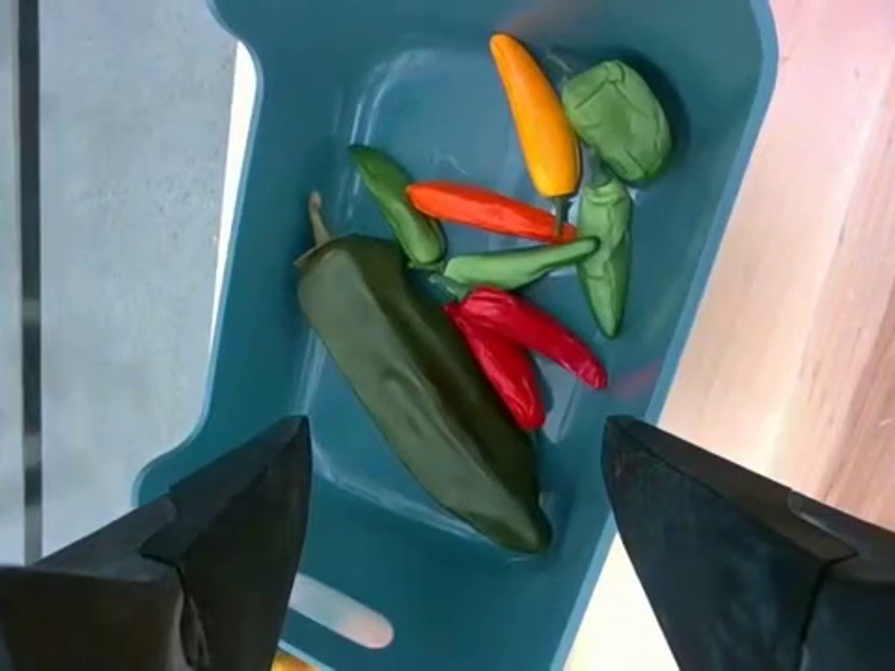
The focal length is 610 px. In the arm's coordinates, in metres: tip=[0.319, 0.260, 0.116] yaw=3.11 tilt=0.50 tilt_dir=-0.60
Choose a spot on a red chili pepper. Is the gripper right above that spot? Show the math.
Red chili pepper: pixel (493, 308)
Where the gripper would land: (563, 371)
Offset right in the image ≈ -0.022 m
Offset up in the image ≈ 0.022 m
Image right, in the arm's axes = (cos(yaw), sin(yaw)) = (cos(3.11), sin(3.11)) = (-1.000, 0.032)
Image up, in the arm's axes = (-sin(yaw), cos(yaw)) = (-0.032, -1.000)
Move = offset right × image right + offset up × image up = -0.022 × (-1.000, 0.032) + 0.022 × (-0.032, -1.000) = (0.021, -0.023) m
Goal = tip + move = (0.319, 0.260) + (0.021, -0.023) = (0.340, 0.237) m
Distance to move = √(0.021² + (-0.023)²) = 0.031 m
Lined up (within 0.02 m)? 0.031 ≥ 0.02, so no
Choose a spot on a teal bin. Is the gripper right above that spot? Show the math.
Teal bin: pixel (377, 68)
Where the gripper would land: (563, 371)
Offset right in the image ≈ -0.065 m
Offset up in the image ≈ 0.108 m
Image right, in the arm's axes = (cos(yaw), sin(yaw)) = (cos(3.11), sin(3.11)) = (-1.000, 0.032)
Image up, in the arm's axes = (-sin(yaw), cos(yaw)) = (-0.032, -1.000)
Move = offset right × image right + offset up × image up = -0.065 × (-1.000, 0.032) + 0.108 × (-0.032, -1.000) = (0.062, -0.110) m
Goal = tip + move = (0.319, 0.260) + (0.062, -0.110) = (0.381, 0.150) m
Distance to move = √(0.062² + (-0.110)²) = 0.126 m
Lined up (within 0.02 m)? 0.126 ≥ 0.02, so no
